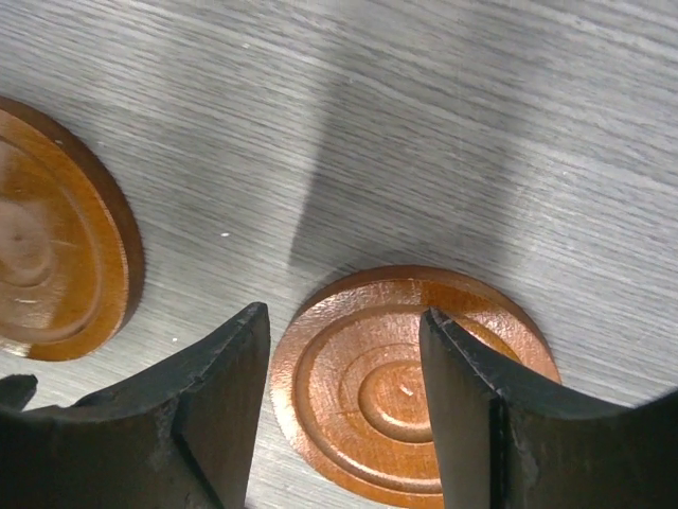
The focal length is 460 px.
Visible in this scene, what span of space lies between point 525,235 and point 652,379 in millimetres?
72

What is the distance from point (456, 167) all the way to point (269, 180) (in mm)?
62

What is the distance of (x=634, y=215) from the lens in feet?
0.447

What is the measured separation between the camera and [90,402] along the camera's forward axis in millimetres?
77

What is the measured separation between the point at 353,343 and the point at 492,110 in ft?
0.297

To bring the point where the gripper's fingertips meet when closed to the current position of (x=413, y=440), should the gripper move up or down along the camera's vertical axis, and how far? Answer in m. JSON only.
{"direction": "down", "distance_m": 0.055}

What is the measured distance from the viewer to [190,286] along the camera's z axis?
0.182 m

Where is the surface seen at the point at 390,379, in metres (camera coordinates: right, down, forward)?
(0.020, 0.047, 0.172)

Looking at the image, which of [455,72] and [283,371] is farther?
[283,371]

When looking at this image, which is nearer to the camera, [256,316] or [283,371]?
[256,316]

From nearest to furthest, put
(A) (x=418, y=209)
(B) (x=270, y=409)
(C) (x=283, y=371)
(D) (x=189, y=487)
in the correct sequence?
(D) (x=189, y=487) < (A) (x=418, y=209) < (C) (x=283, y=371) < (B) (x=270, y=409)

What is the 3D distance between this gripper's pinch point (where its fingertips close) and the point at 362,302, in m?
0.011

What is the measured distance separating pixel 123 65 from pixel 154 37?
0.015 meters

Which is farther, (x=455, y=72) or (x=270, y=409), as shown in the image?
(x=270, y=409)

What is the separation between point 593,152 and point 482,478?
10.0 centimetres

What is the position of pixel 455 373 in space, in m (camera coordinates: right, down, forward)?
(0.026, 0.026, 0.099)

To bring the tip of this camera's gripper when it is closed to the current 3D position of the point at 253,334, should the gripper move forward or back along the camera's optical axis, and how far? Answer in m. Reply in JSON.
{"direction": "back", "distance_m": 0.024}

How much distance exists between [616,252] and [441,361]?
0.074 meters

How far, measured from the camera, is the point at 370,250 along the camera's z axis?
0.160m

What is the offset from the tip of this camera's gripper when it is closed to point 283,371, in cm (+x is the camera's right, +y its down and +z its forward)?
(-2.3, 2.5, 2.6)

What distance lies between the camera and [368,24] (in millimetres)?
130

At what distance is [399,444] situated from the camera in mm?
182

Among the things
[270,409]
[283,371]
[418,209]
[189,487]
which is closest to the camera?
[189,487]

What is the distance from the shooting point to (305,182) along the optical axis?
154mm

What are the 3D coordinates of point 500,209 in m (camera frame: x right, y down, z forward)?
(0.051, -0.014, 0.144)

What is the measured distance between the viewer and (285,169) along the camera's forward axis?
0.154m

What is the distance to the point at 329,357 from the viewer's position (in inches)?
6.72
